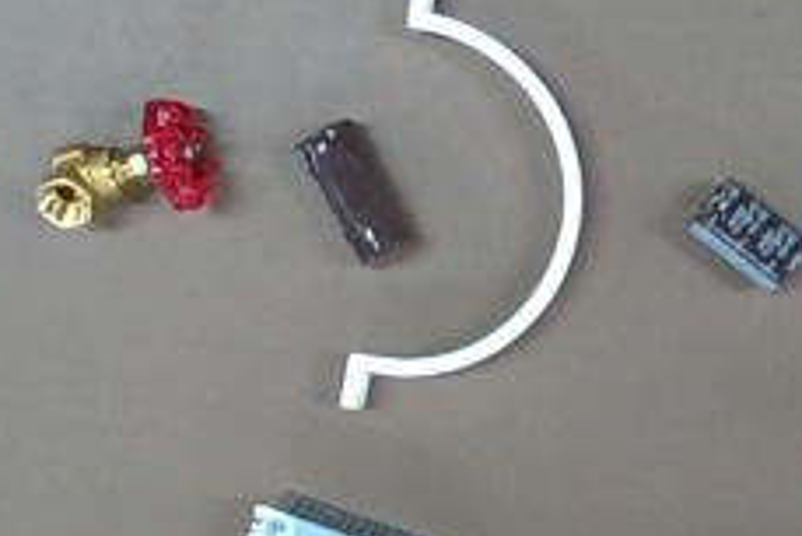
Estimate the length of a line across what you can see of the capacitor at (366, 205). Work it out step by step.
Real size: about 6.5 cm
Edges: (324, 128), (395, 258)
Size in the image = sqrt((395 - 324)^2 + (258 - 128)^2) = 148 px
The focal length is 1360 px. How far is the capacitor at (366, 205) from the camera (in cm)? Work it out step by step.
Depth = focal length * real size / size in the image = 1360 * 6.5 / 148 = 59.7 cm
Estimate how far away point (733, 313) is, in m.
0.627
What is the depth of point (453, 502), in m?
0.649
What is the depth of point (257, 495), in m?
0.655
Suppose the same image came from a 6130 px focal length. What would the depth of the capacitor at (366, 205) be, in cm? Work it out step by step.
Depth = focal length * real size / size in the image = 6130 * 6.5 / 148 = 269.2 cm
